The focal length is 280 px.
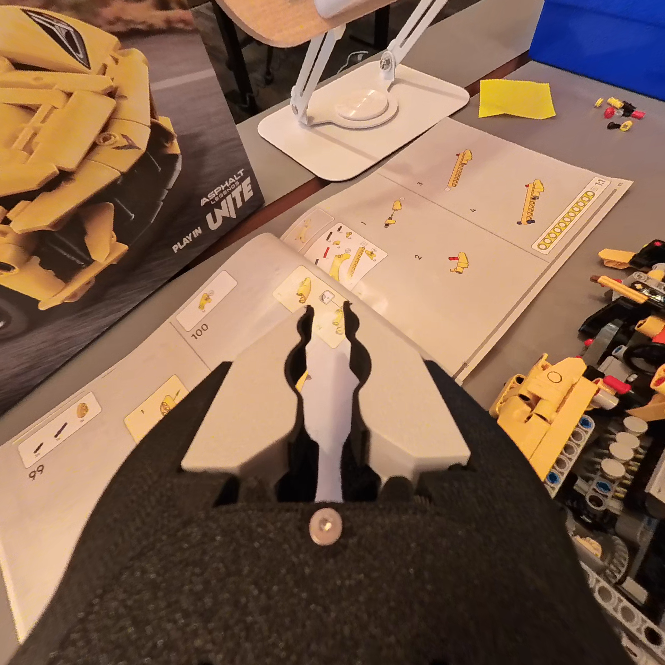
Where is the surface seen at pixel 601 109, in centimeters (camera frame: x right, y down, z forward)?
(29.3, -24.3, 30.4)

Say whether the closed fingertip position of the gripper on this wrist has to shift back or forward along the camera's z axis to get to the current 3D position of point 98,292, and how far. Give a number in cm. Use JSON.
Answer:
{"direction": "forward", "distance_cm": 5.6}

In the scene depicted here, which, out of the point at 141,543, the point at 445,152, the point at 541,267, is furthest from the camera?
the point at 445,152

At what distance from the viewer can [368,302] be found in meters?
0.212

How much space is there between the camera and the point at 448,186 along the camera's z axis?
270 millimetres

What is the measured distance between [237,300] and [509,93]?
39.9cm

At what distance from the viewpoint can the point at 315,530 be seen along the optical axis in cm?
5.0

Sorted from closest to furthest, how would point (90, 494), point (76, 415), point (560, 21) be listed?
point (90, 494)
point (76, 415)
point (560, 21)

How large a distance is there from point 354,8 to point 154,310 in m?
0.261

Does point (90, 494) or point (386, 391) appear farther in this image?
point (90, 494)

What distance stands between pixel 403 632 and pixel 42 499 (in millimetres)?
246

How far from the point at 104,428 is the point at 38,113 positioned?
18.6 cm

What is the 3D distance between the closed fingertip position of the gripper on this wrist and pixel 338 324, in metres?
0.039

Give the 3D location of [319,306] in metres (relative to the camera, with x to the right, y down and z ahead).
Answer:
(-0.009, -0.019, 0.200)

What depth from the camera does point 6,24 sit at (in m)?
0.124

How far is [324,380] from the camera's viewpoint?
0.180 m

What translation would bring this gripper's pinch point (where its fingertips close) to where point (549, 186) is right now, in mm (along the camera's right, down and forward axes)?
(202, -121, 106)

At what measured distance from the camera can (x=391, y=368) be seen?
92mm

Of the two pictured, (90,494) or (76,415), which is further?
(76,415)

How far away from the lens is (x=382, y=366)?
93 millimetres

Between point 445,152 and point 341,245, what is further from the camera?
point 445,152

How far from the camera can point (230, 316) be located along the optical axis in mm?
212

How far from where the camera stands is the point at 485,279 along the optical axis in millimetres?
216

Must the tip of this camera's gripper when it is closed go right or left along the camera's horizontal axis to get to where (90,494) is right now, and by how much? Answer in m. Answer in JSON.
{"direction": "left", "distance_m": 0.152}

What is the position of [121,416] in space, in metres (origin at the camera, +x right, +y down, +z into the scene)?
(-0.148, 0.059, 0.196)

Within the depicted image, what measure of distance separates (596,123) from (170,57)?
1.317 ft

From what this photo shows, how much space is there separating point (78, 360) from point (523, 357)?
335 mm
